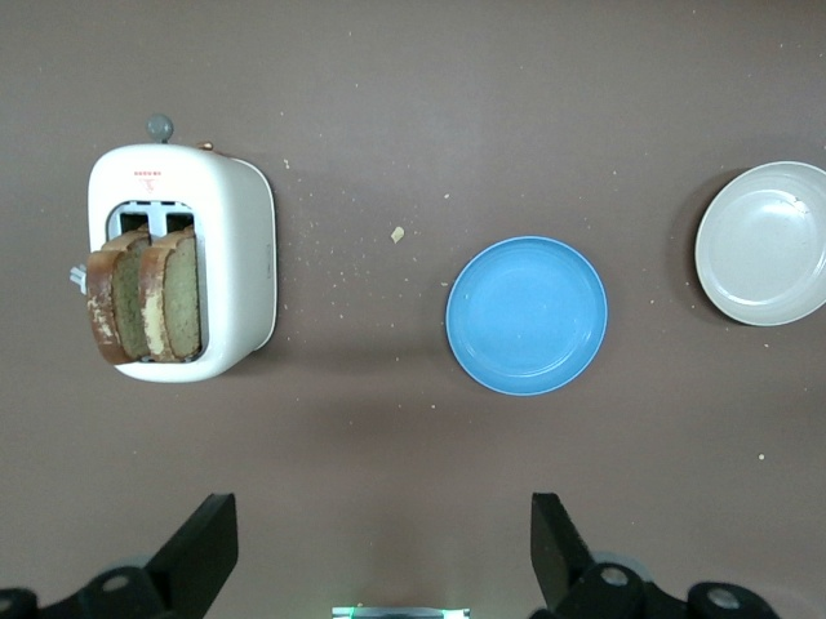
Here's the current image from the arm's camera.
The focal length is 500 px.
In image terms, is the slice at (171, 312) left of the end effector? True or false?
True.
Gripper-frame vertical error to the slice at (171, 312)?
Up 43 mm.
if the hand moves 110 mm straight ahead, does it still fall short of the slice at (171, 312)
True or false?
True.
